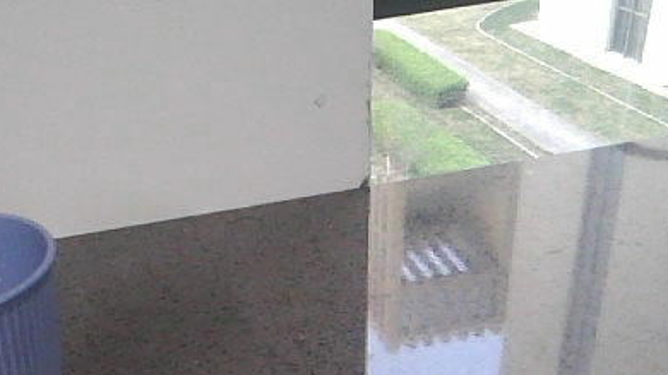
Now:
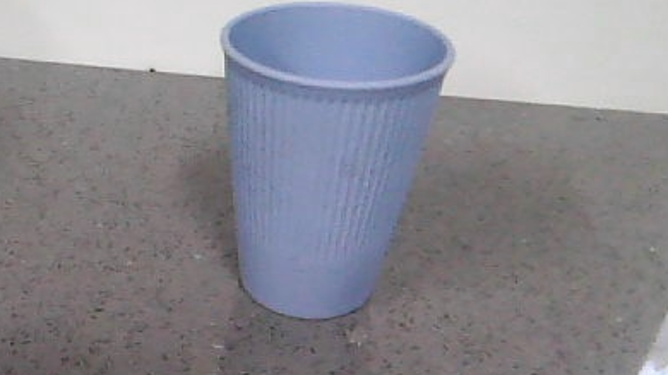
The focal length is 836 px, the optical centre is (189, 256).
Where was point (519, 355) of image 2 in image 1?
out of view
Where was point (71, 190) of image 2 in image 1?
out of view
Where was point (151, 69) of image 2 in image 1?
out of view
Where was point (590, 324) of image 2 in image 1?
out of view
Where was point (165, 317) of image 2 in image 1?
out of view
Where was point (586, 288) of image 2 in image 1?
out of view
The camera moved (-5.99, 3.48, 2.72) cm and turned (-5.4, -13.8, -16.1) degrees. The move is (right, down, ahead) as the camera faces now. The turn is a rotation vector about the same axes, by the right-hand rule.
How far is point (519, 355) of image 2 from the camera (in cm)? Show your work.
In image 1: out of view, so can't triangulate
Depth ≈ 32.2 cm
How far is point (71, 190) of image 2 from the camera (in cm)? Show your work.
In image 1: out of view, so can't triangulate
Depth ≈ 41.8 cm
